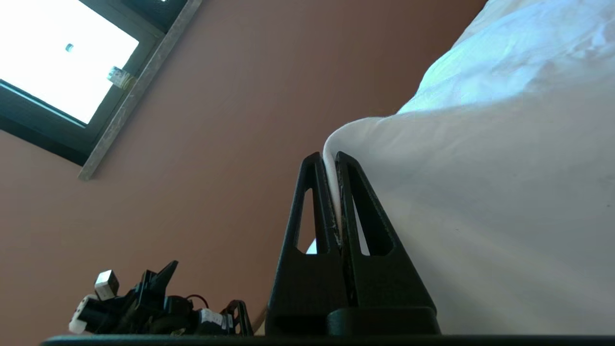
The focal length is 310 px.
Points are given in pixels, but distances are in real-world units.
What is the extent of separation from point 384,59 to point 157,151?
41.60 inches

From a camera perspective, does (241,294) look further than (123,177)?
Yes

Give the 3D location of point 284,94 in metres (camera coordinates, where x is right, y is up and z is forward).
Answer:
(-0.098, 0.335, 1.303)

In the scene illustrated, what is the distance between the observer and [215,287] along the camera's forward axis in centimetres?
143.8

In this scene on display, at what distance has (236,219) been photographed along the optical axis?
1377mm

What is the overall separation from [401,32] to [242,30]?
718mm

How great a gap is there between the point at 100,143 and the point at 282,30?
0.81m

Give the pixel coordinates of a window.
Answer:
(62, 62)

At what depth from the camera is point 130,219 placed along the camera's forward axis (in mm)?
1242

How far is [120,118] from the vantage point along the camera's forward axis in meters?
1.13

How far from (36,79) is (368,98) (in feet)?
4.19

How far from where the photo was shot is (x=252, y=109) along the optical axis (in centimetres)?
127.7

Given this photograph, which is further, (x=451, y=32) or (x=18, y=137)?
(x=451, y=32)

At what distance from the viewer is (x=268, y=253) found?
1.47 m

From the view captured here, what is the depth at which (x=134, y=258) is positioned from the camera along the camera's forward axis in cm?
128.7

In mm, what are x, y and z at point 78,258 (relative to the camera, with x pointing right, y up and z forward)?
(-917, -340, 1224)

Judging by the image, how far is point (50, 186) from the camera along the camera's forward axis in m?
1.13
